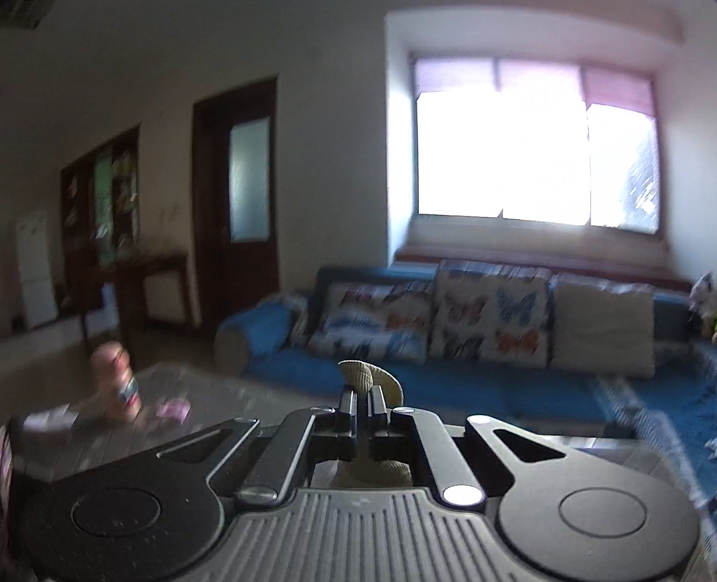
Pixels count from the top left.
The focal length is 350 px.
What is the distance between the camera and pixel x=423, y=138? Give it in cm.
249.9 centimeters.

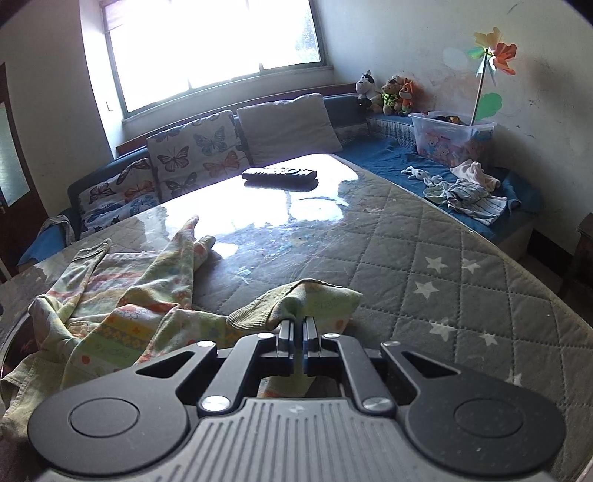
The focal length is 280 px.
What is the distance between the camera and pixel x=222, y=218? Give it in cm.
41.5 centimeters.

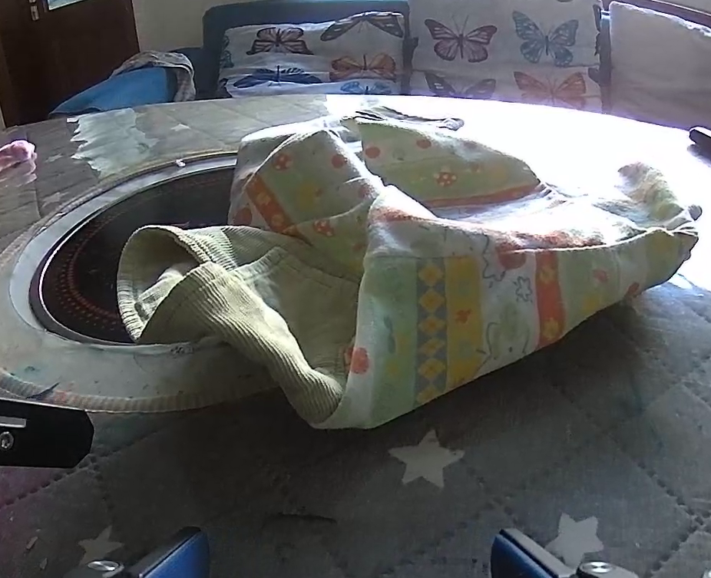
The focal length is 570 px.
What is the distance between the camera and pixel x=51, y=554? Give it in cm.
15.9 centimeters.

